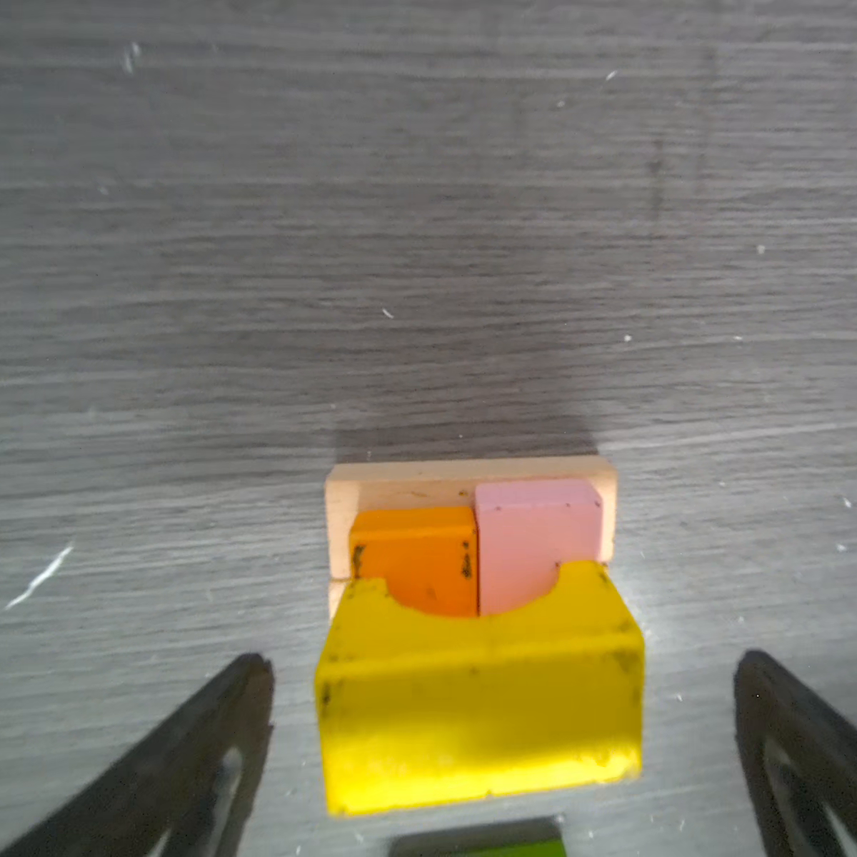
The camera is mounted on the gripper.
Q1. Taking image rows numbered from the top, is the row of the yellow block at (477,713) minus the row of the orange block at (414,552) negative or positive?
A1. positive

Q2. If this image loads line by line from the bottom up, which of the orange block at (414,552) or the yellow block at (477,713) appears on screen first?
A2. the yellow block

